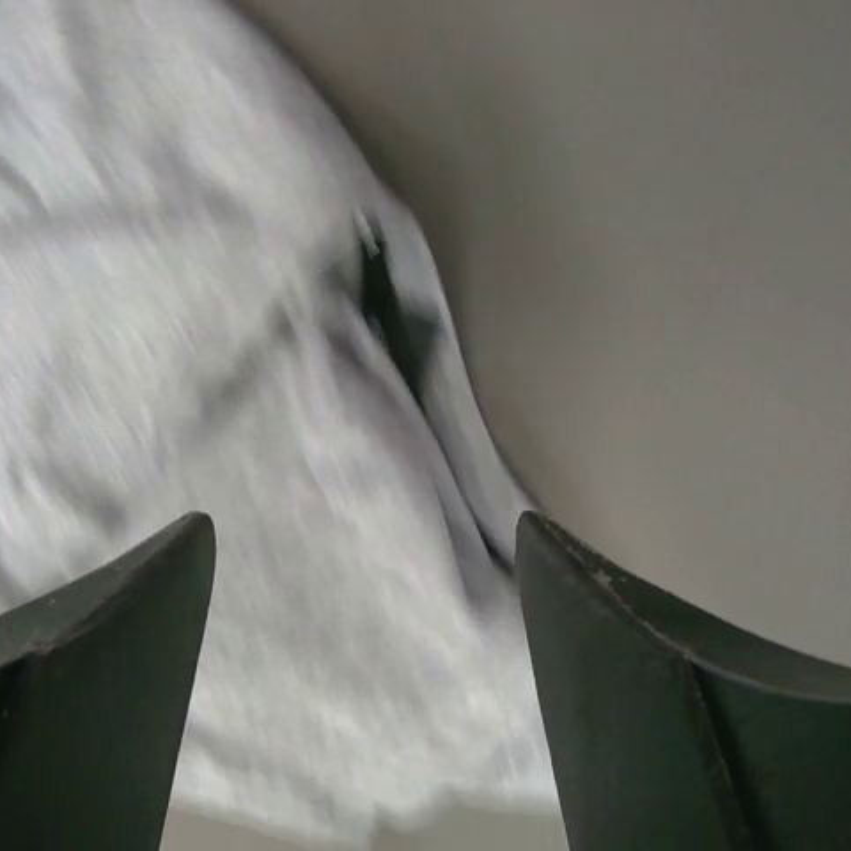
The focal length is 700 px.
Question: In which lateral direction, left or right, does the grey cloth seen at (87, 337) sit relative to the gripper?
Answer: Left.

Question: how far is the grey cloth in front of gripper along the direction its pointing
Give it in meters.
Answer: 0.097 m.

